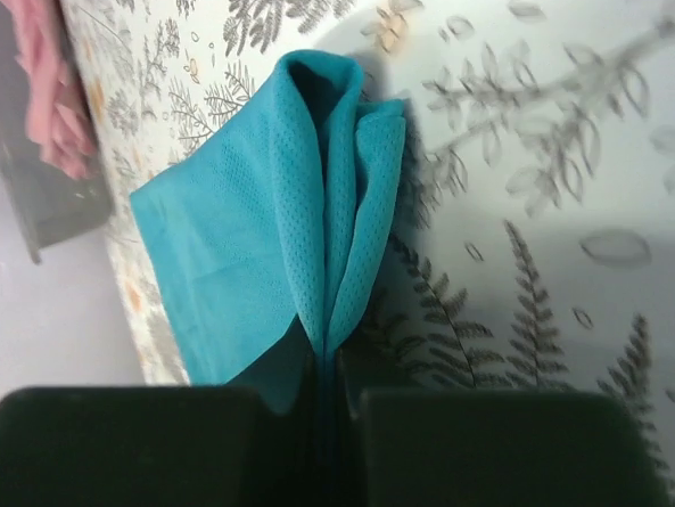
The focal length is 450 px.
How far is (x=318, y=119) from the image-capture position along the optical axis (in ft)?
0.37

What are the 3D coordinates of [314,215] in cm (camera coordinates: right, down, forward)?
(-0.5, -0.9, 10.3)

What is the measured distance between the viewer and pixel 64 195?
0.52 m

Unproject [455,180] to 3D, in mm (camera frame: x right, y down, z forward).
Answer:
(26, -16, 99)

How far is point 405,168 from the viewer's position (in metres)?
0.11

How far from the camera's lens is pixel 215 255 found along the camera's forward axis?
207mm

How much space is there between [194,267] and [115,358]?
65.3 cm

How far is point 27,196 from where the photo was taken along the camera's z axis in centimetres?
51.8

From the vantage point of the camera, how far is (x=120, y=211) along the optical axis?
48.1 cm

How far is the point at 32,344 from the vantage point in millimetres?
701

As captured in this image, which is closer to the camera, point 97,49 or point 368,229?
point 368,229

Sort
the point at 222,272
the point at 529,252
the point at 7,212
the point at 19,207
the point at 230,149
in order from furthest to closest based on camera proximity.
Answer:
the point at 7,212 → the point at 19,207 → the point at 222,272 → the point at 230,149 → the point at 529,252

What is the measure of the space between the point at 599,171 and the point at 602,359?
3.5 centimetres

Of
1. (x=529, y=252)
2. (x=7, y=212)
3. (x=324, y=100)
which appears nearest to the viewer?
(x=529, y=252)

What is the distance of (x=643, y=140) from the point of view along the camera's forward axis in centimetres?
6.7

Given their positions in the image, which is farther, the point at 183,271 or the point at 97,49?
the point at 97,49

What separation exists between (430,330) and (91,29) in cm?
38.3

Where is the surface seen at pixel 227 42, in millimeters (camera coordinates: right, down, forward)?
(-42, -80, 169)

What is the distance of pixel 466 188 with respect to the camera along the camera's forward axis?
0.318ft

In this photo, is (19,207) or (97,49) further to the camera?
(19,207)

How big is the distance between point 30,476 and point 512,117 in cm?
8.6

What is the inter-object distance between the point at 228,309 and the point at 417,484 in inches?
7.57
